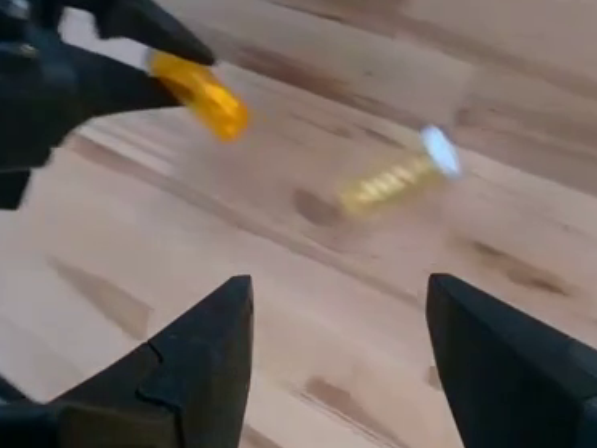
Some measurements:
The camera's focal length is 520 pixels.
**Question:** Is it more than 0.04 m from the camera to the spot at (432, 315)? (Y/N)
**Answer:** Y

**Question:** how far away is the spot at (560, 291) from the camera in this shot
**Answer:** 0.269 m

**Question:** Between the spot at (273, 344) and the spot at (507, 58), what's the distance?
**Answer:** 0.219 m

**Question:** Which sits further from the lens, the spot at (514, 146) or the spot at (267, 188)?
**Answer:** the spot at (267, 188)

**Question:** The spot at (273, 344) or the spot at (507, 58): which one is farther away from the camera?
**Answer:** the spot at (273, 344)

**Question:** Distance of the spot at (132, 227) from the lens?
**Answer:** 0.380 m

**Question:** Can you estimate how far the spot at (267, 188) is from the spot at (514, 146)?
**Answer:** 0.148 m

